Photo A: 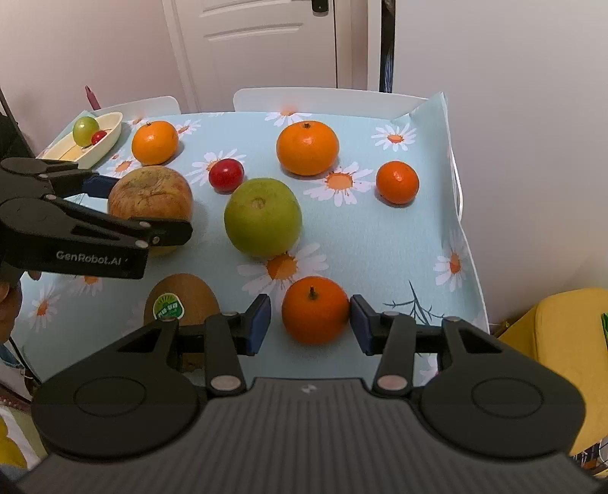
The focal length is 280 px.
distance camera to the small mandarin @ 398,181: 21.3 centimeters
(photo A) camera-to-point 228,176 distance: 24.1 centimeters
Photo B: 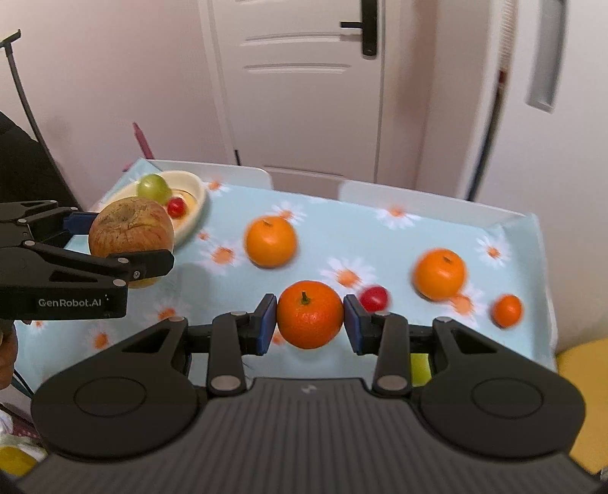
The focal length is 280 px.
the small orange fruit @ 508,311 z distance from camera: 22.9 centimeters
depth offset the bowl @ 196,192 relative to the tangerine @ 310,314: 28.5 centimeters
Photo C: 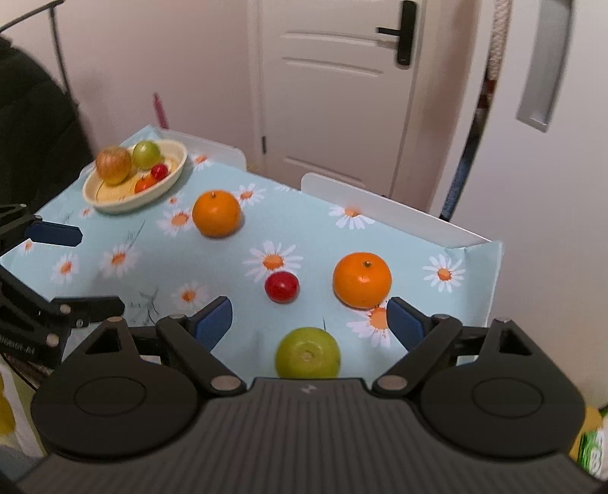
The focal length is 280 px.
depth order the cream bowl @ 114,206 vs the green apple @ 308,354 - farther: the cream bowl
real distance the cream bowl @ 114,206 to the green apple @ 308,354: 33.5 centimeters
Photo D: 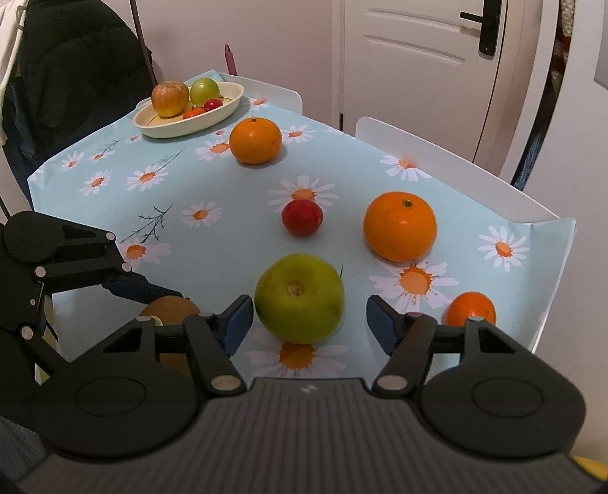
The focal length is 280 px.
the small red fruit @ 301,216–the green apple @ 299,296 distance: 8.9 centimeters
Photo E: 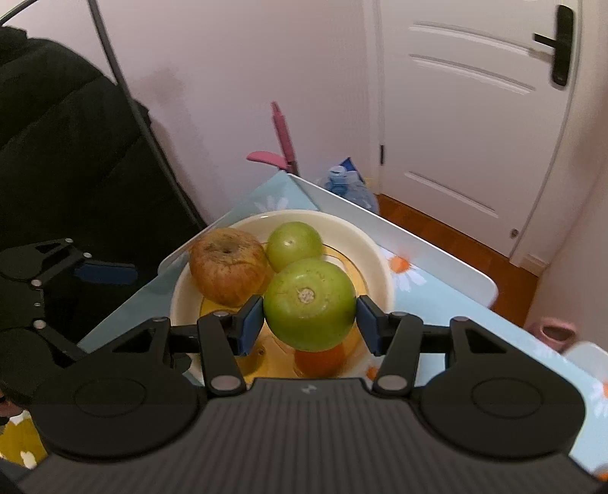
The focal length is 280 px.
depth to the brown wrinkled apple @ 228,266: 22.1 centimeters
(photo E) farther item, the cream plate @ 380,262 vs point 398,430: the cream plate @ 380,262
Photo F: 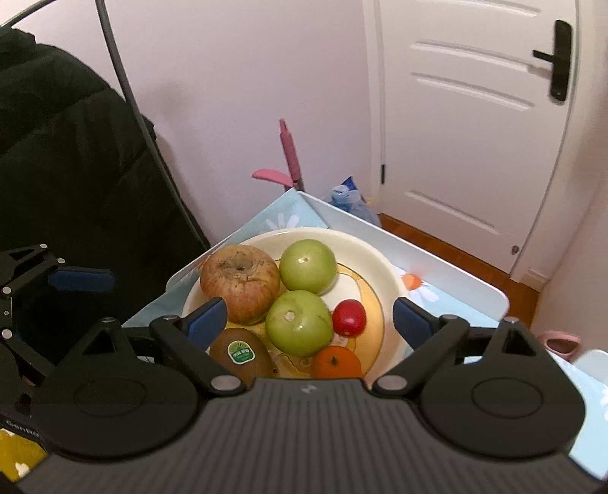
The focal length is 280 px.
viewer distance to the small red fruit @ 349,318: 22.3 centimeters
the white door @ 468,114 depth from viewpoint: 85.7 centimeters
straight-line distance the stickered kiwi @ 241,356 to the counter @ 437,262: 18.9 centimeters
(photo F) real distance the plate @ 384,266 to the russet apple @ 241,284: 12.8 centimeters
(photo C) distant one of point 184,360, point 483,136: point 483,136
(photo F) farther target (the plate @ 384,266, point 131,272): point 131,272
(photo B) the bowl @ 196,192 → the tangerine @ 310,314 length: 34.7 centimeters
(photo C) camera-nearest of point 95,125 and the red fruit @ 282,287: the red fruit @ 282,287
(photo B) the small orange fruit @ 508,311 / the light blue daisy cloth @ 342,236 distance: 21.7 centimeters
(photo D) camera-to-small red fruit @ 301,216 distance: 22.2 centimeters
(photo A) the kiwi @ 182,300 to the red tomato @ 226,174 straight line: 13.3 centimeters
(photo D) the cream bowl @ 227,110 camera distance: 38.9 centimeters
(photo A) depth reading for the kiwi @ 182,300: 14.1 centimeters
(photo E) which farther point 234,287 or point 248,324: point 234,287
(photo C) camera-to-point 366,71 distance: 101.5 centimeters
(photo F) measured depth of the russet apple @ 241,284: 21.6 centimeters
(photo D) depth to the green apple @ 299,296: 14.5 centimeters
